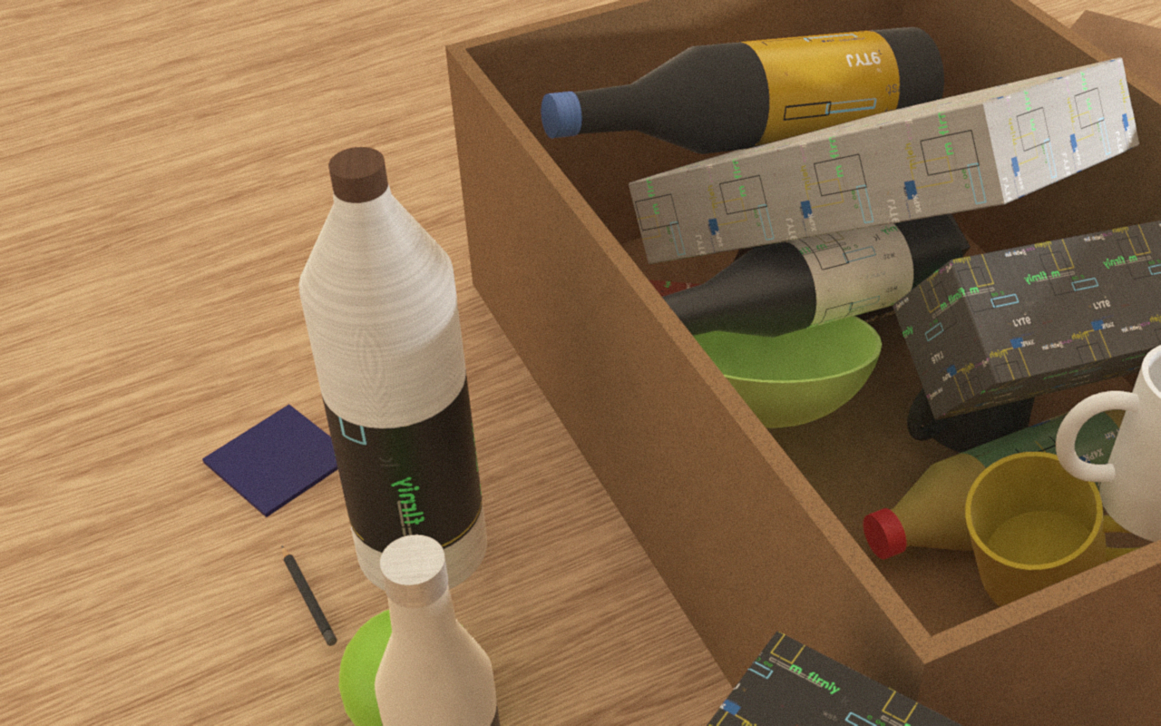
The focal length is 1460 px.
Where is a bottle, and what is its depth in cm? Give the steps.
Pixel: (818, 279)
Edge pixels: (803, 238), (825, 323)
Apparent size = √((825 − 803)² + (323 − 238)²) = 88 px
Real size ≈ 5.7 cm
Distance = focal length × real size ÷ apparent size = 1460 × 5.7 ÷ 88 = 94.6 cm
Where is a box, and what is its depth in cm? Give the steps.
Pixel: (892, 165)
Edge pixels: (641, 229), (1132, 114)
Apparent size = √((1132 − 641)² + (229 − 114)²) = 504 px
Real size ≈ 32.6 cm
Distance = focal length × real size ÷ apparent size = 1460 × 32.6 ÷ 504 = 94.4 cm
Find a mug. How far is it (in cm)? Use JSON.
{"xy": [1035, 525], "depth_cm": 91.8}
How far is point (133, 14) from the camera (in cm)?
156.0
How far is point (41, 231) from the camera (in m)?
1.275
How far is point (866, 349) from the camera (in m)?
0.973
